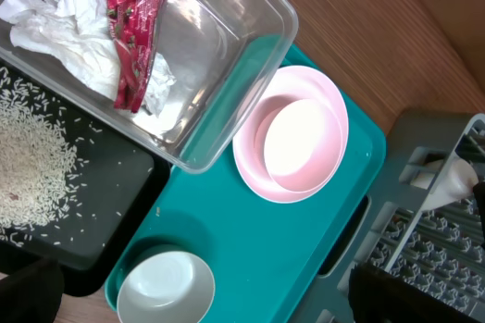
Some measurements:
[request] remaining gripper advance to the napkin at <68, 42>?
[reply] About 23 centimetres.
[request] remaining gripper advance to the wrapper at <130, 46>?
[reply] About 24 centimetres.
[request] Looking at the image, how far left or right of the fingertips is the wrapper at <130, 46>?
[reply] 7 centimetres left.
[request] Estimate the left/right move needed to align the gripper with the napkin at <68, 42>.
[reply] 13 centimetres left.
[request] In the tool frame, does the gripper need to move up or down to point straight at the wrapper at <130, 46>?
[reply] Up.
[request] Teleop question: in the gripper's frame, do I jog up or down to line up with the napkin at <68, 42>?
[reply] Up.
